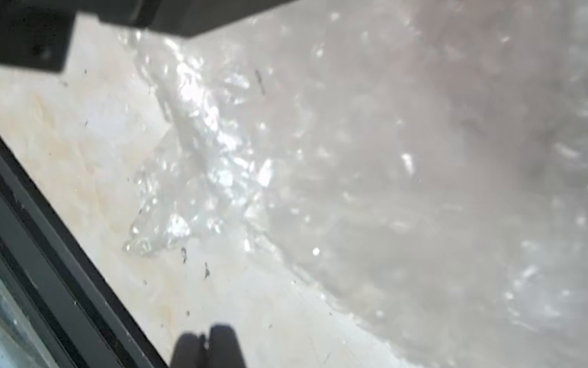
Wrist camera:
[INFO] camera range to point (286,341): 26.0 centimetres.
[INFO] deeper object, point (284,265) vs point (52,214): Point (52,214).
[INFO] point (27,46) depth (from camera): 7.3 centimetres.
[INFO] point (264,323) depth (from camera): 26.1 centimetres.
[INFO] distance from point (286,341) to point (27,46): 20.8 centimetres.
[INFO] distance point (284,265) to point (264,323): 3.1 centimetres.
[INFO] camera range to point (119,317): 29.0 centimetres.
